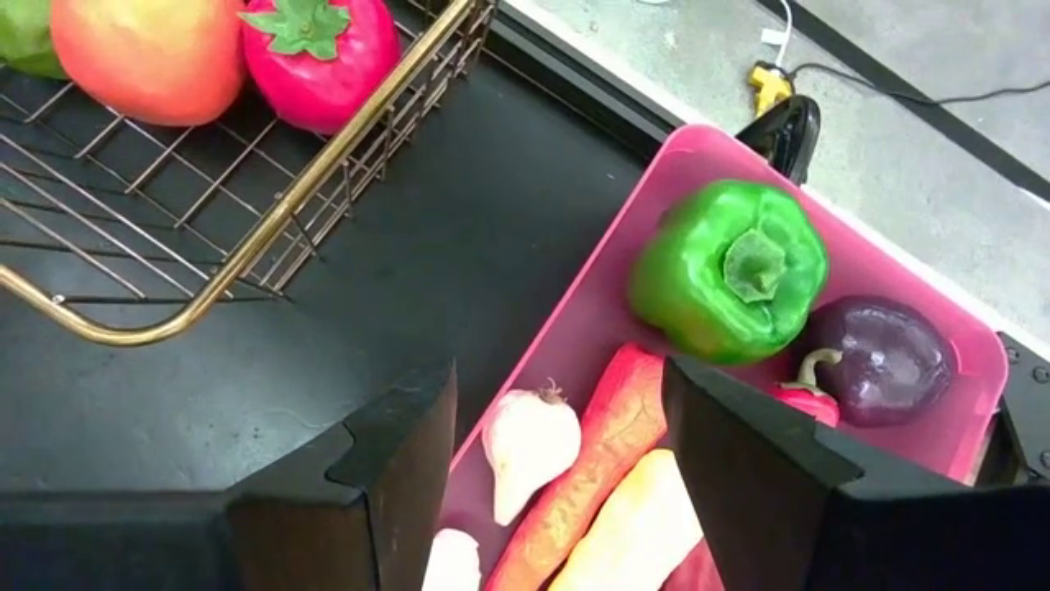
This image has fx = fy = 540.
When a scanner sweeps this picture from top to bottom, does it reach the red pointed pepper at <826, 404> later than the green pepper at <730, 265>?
yes
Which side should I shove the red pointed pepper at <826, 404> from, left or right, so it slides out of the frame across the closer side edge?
left
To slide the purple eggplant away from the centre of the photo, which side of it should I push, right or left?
left
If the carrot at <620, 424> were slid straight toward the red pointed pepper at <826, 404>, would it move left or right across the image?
right
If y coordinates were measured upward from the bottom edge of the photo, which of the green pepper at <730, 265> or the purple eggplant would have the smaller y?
the purple eggplant
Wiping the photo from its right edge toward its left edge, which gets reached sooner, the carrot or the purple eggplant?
the purple eggplant
